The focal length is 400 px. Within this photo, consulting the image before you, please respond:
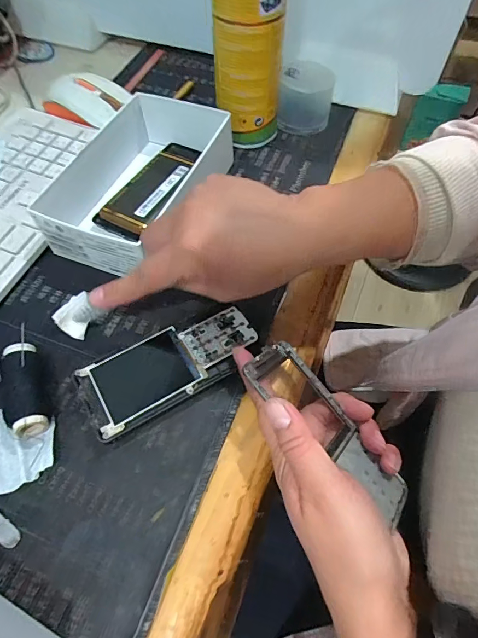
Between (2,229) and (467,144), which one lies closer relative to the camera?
(467,144)

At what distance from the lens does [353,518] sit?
0.20 meters

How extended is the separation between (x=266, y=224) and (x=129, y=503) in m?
0.19

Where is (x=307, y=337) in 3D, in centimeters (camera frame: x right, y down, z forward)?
(5.5, 1.5, 32.1)

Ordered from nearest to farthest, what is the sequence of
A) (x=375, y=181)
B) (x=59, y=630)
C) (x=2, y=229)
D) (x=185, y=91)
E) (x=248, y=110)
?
1. (x=59, y=630)
2. (x=375, y=181)
3. (x=2, y=229)
4. (x=248, y=110)
5. (x=185, y=91)

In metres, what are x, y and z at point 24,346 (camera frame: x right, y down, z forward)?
(-0.151, 0.019, 0.281)

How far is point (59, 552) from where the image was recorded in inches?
9.38

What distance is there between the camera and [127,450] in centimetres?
26.7

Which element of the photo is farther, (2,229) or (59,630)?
(2,229)

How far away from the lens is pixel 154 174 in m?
0.39

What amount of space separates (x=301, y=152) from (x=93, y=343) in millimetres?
291

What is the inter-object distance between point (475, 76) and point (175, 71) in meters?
1.29

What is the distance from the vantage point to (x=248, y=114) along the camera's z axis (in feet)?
1.29

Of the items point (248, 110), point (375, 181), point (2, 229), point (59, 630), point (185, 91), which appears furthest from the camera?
point (185, 91)

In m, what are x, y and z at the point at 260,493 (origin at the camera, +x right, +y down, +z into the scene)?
(0.014, 0.116, 0.264)

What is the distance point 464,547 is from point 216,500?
0.455 ft

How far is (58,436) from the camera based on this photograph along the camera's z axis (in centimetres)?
27.0

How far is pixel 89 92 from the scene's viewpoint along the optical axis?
0.42 metres

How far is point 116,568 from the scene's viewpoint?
0.765 ft

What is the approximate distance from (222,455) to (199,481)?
0.02 metres

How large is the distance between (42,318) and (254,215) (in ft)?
0.63

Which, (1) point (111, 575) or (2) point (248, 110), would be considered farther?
(2) point (248, 110)

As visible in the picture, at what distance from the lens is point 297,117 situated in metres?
0.43
